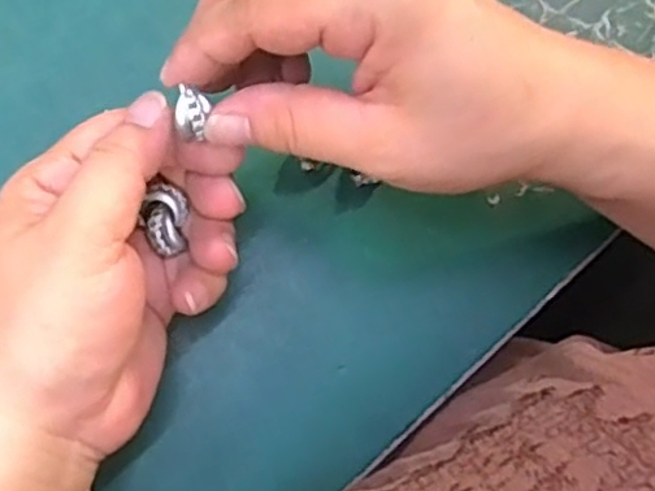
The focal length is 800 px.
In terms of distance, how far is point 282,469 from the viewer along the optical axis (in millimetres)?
292

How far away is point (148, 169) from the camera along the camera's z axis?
22.8 centimetres

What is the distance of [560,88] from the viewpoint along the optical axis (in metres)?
0.22

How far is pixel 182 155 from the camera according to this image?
0.25m

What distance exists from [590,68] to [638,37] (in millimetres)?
118

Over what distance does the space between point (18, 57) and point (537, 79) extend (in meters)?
0.20

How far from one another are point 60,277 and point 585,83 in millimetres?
153

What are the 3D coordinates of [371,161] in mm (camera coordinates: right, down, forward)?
(12, -24, 224)

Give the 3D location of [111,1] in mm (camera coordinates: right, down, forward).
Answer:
(-89, -101, 314)

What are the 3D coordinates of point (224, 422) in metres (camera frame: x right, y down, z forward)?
(-0.038, 0.063, 0.292)

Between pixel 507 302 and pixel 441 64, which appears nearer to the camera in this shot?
pixel 441 64

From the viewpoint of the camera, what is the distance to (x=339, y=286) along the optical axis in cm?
30.4

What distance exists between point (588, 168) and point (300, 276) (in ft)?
0.37

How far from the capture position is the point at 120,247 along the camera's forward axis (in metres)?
0.22

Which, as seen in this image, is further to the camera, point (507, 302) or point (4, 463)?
point (507, 302)

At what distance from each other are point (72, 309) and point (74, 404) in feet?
0.09

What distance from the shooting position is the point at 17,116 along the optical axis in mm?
302

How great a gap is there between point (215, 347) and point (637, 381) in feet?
0.47

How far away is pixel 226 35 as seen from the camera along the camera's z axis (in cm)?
21.6

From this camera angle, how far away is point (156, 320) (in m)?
0.27
